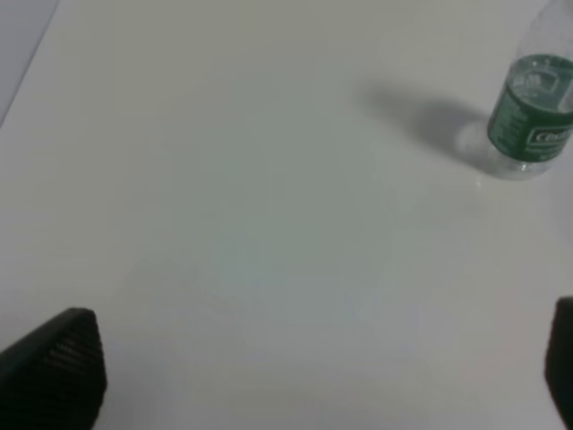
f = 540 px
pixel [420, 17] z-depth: 55.6 centimeters.
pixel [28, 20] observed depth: 53.3 centimeters.
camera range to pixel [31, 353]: 9.9 centimeters.
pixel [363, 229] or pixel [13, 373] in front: Pixel [13, 373].
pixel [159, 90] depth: 48.7 centimeters.
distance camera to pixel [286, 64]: 50.7 centimeters.
